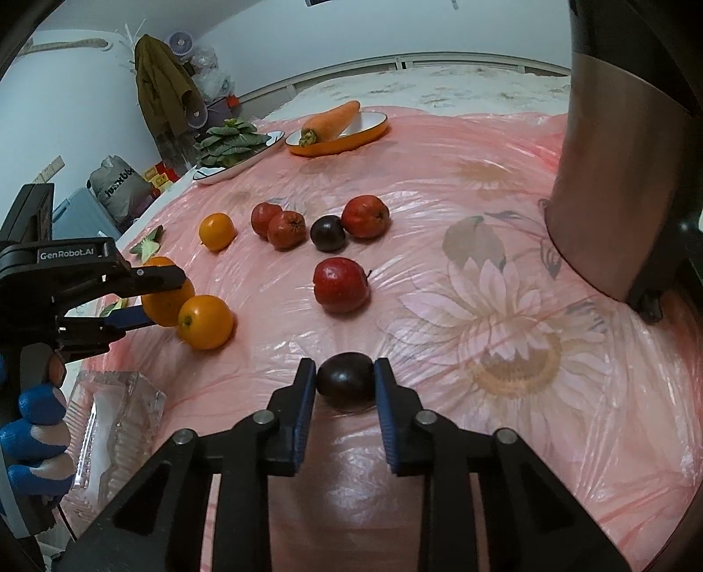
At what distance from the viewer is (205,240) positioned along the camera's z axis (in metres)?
0.243

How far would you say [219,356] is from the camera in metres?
0.165

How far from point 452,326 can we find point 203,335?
0.504 ft

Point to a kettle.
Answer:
(633, 145)

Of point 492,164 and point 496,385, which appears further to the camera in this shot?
point 492,164

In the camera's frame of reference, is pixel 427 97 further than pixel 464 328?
Yes

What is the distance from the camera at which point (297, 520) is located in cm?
8.6

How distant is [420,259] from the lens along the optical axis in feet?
0.563

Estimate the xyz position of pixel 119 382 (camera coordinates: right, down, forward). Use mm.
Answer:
(-168, 65, 141)

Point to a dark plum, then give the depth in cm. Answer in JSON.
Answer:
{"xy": [346, 382], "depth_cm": 11.3}

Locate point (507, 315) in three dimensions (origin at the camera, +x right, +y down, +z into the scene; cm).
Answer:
(9.1, 1.1, 13.1)

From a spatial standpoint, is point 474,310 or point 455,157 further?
point 455,157

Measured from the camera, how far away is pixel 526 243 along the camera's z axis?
0.165 m

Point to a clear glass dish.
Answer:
[115, 423]

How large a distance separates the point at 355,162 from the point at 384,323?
0.227m

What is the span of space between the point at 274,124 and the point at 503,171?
21.14 inches

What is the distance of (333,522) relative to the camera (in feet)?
0.271

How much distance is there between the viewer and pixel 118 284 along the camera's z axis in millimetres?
121

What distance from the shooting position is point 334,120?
35.0 centimetres

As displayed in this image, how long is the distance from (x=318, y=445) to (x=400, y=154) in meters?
0.300
